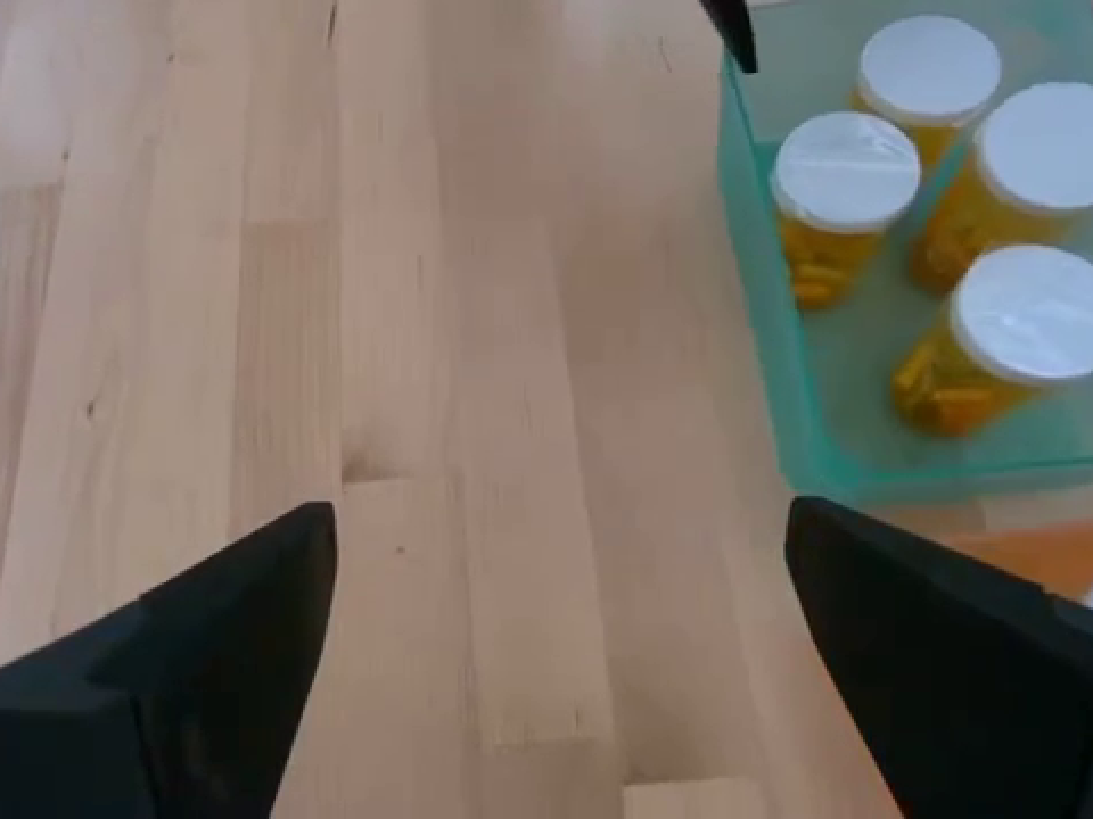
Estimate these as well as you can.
Cropping steadily from the right border, which object starts losing pixels first: the bottle near column 1028, row 333 or the white cap near column 845, row 171?
Options: the white cap | the bottle

the bottle

Is a small leftward camera yaw a good way to centre the white cap near column 845, row 171?
Options: no | yes

no

Would taping a card over the right half of the image leave the bottle near column 1028, row 333 mostly uncovered?
Options: no | yes

no

